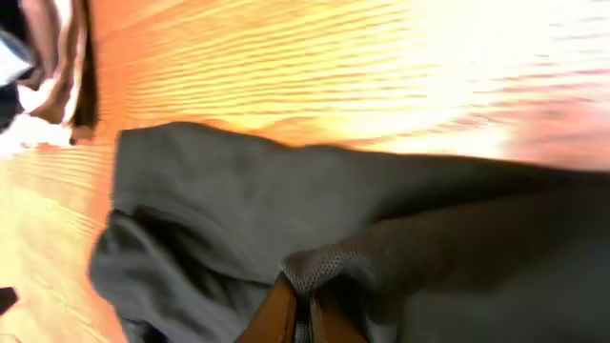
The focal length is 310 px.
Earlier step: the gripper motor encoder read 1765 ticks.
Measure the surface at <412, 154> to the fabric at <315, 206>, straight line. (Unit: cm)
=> 6.0
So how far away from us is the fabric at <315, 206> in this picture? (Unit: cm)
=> 17.5
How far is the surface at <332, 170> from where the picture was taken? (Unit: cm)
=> 16.9
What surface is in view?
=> A light wood-grain surface
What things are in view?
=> Dark crumpled fabric, other items at the left edge, wooden surface
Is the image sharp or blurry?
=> Blurry
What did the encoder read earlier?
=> The gripper motor encoder read 1765 ticks.
